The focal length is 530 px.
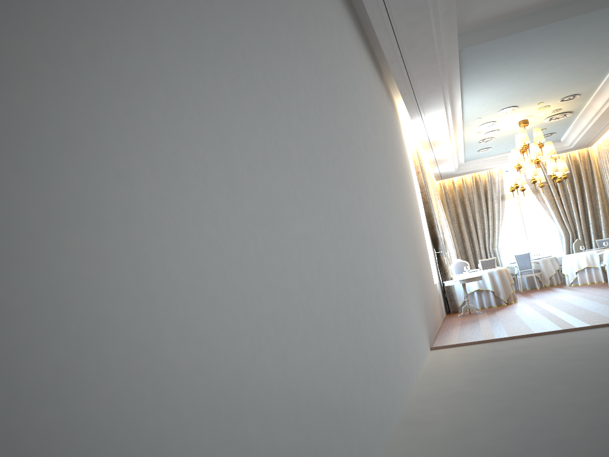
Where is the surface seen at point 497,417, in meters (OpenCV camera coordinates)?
(1.33, 1.30, 3.63)

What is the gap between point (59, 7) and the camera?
1176 millimetres

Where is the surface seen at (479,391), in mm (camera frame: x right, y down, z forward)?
(1470, 1374, 4440)

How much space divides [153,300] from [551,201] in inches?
706

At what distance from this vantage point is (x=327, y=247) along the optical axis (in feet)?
9.89

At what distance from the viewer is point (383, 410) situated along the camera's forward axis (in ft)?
11.7

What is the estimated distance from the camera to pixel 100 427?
1035 millimetres

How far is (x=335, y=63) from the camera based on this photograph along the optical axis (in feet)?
15.0

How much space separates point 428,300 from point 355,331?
5.57m

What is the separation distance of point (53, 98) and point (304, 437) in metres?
1.55

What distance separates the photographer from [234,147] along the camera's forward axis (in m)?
1.98

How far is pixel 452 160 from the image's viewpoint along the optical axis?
1523cm

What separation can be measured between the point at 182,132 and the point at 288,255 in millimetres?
882

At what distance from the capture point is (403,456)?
317 cm

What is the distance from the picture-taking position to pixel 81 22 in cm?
124

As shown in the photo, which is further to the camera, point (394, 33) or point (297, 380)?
point (394, 33)

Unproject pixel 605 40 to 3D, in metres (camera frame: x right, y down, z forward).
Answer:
(5.06, -3.16, 8.86)

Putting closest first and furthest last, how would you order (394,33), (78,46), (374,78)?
1. (78,46)
2. (394,33)
3. (374,78)

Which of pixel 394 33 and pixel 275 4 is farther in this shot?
pixel 394 33

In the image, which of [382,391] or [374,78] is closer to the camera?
[382,391]

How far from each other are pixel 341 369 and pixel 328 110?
1.93 meters

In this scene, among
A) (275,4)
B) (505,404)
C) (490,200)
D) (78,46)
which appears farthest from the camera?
(490,200)

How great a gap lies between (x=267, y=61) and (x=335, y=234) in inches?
44.6
